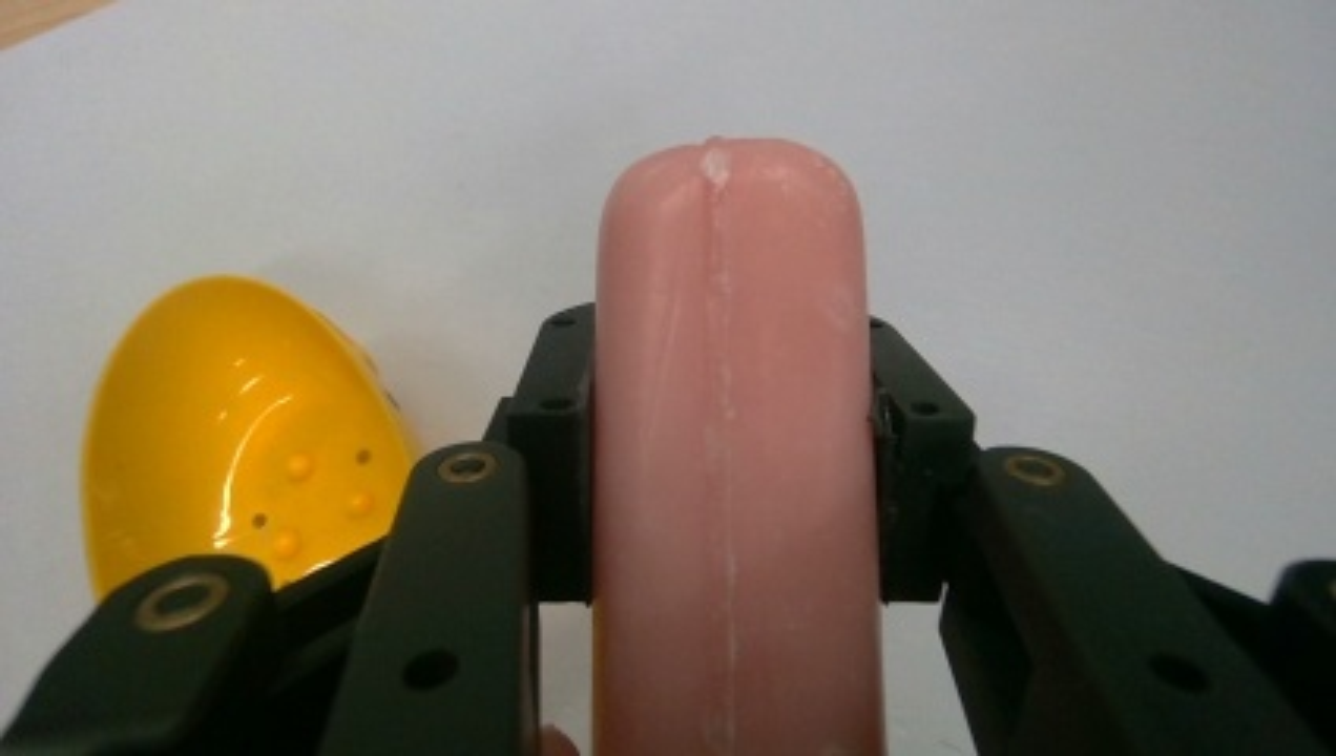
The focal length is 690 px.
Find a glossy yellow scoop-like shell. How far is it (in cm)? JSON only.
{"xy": [237, 426], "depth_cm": 18.7}
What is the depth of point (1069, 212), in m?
0.239
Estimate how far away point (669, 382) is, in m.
0.075
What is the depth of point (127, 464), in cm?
16.5
